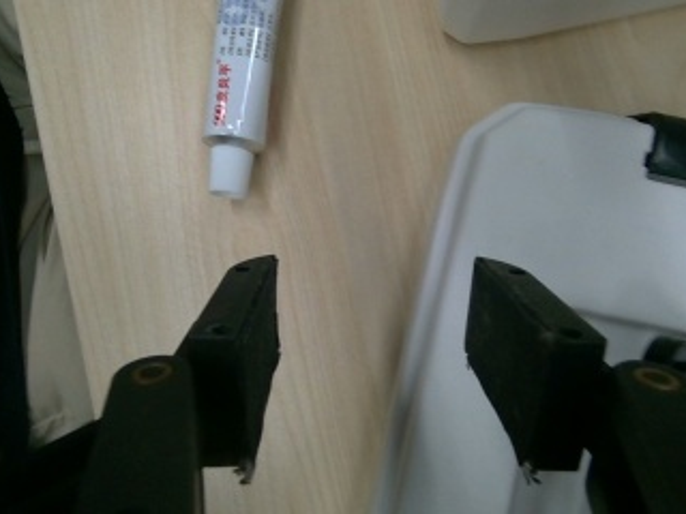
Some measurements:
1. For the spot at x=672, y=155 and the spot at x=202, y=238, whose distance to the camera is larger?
spot at x=202, y=238
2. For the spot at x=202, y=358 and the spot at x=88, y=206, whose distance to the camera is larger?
spot at x=88, y=206
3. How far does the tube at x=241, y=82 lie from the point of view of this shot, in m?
0.158
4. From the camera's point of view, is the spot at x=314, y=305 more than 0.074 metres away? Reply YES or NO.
YES
